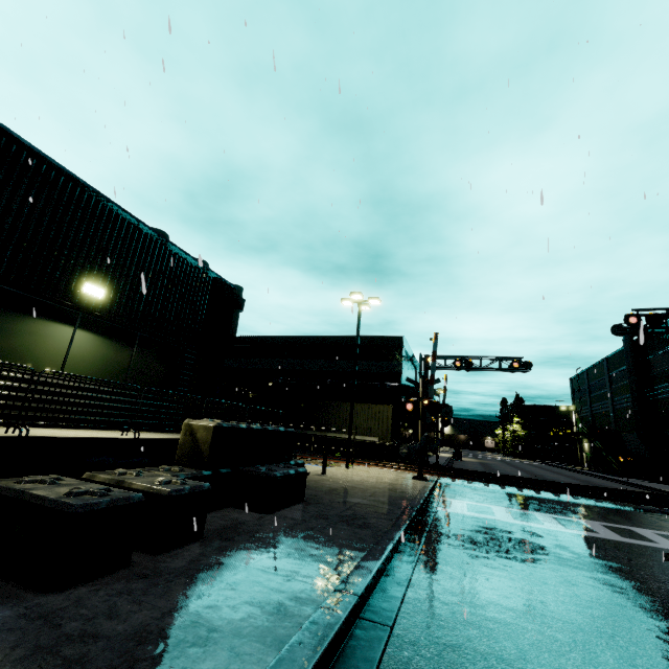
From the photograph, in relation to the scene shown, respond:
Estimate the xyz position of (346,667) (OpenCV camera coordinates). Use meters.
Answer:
(0.11, 3.11, 3.13)

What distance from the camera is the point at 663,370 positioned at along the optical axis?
32.8m

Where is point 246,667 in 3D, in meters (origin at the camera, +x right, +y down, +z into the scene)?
(-0.72, 2.71, 2.72)

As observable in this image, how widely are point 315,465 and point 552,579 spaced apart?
14.3m

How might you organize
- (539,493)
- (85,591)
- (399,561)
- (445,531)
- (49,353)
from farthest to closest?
(539,493) > (445,531) > (49,353) > (399,561) > (85,591)

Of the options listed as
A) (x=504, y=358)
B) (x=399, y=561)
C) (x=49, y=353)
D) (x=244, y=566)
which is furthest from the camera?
(x=504, y=358)

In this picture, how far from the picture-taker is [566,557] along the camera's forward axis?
7340 mm

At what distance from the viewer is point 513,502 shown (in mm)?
14195

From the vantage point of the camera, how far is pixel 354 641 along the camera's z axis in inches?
139

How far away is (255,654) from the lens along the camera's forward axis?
2.88m

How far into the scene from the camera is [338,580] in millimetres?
4469

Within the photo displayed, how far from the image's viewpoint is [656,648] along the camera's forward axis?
411 cm

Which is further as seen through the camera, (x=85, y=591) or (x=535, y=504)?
(x=535, y=504)

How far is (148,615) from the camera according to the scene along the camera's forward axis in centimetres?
329

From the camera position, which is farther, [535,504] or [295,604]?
[535,504]

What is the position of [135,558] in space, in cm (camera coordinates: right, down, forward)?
(-269, 303, 452)

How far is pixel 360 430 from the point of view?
25.2 metres

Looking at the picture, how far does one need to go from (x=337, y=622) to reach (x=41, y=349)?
7.23 meters

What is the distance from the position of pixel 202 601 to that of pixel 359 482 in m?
10.7

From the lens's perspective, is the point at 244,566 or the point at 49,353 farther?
the point at 49,353

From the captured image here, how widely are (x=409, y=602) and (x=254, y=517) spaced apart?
3.61 m

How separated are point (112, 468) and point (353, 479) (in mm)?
10230

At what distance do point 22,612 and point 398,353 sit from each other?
28778mm
